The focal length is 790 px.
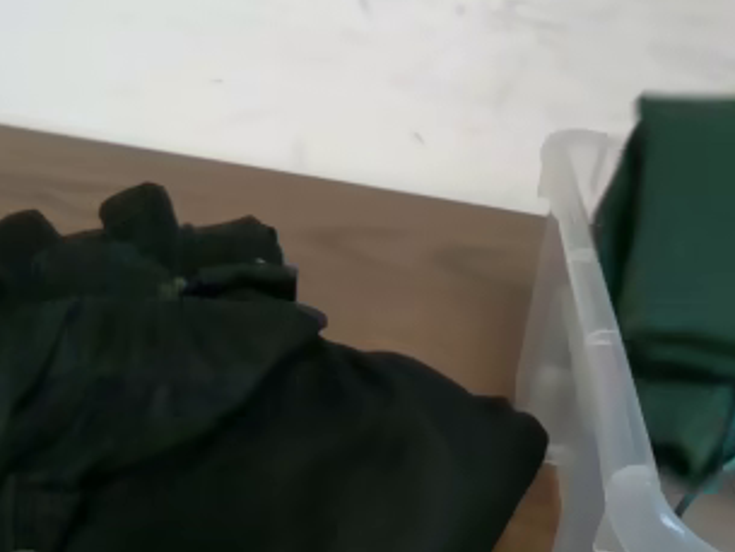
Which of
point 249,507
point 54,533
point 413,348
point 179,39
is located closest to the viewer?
point 54,533

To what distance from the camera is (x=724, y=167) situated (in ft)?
0.91

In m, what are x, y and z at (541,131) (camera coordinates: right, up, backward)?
(0.132, 0.109, -0.589)

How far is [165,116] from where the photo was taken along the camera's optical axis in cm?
60.4

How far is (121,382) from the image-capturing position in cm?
27.7

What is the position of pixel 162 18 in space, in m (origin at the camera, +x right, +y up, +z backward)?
(-0.143, 0.181, -0.569)

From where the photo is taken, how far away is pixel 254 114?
598 millimetres

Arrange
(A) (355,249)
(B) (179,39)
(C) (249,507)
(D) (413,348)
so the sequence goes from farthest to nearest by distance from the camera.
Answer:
(B) (179,39) → (A) (355,249) → (D) (413,348) → (C) (249,507)

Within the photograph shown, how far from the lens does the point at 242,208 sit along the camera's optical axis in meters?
0.55

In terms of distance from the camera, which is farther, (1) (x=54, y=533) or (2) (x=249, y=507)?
(2) (x=249, y=507)

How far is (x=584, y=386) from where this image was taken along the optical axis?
205 mm

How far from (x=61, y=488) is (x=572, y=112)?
459mm

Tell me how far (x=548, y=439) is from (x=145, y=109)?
0.41m

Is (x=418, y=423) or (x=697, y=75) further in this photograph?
(x=697, y=75)

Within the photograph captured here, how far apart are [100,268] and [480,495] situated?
18.6 centimetres

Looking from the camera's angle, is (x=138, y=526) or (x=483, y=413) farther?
(x=483, y=413)

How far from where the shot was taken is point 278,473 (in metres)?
0.27

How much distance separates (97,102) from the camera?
0.60 m

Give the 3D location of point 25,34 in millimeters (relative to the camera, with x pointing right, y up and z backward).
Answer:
(-244, 172, -582)

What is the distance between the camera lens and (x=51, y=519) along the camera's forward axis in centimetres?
23.2

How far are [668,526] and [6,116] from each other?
0.59 metres

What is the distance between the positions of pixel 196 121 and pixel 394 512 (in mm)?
415

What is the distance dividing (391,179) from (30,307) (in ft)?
1.15
